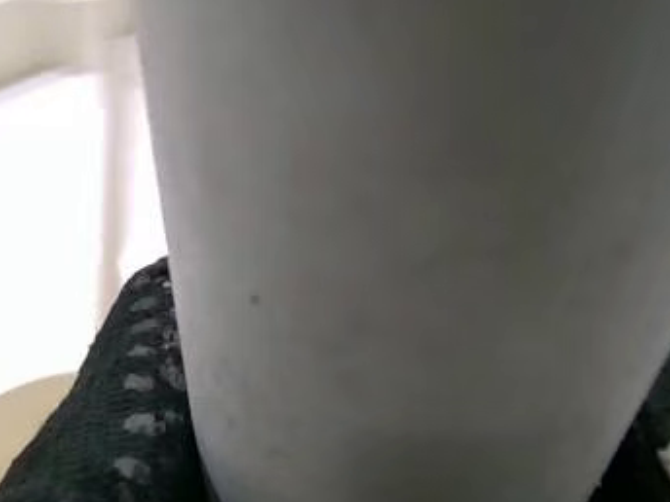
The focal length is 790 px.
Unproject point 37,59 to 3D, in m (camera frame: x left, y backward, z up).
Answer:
(0.109, -0.278, 0.070)

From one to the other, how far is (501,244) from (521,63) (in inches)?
0.47

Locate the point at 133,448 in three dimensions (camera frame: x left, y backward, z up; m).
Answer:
(0.016, -0.060, -0.015)

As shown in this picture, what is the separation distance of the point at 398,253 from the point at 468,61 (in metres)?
0.013

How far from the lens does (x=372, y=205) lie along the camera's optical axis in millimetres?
48

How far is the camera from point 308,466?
0.176ft

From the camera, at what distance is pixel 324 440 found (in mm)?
52

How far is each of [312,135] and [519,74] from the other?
0.48 inches

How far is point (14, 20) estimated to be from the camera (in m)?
0.272

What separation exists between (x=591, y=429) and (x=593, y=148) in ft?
0.070

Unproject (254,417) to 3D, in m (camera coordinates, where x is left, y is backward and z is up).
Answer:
(0.006, -0.053, -0.011)

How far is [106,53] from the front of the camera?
28.1cm

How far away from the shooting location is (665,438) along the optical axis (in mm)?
63

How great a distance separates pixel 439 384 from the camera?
0.172 ft

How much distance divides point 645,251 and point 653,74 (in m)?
0.013

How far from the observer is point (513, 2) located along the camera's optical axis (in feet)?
0.130

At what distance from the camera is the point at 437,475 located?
0.175ft
